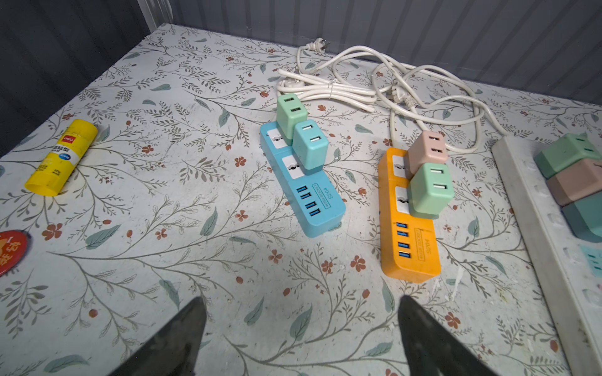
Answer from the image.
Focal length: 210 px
If the blue power strip @ (313, 201) and the orange power strip @ (407, 248) got mixed up and traded places, where would the blue power strip @ (313, 201) sit relative to the orange power strip @ (407, 248) afterward, right or left?
right
Scanning the image from right to left, is the blue power strip @ (313, 201) passed before the orange power strip @ (407, 248)?
no
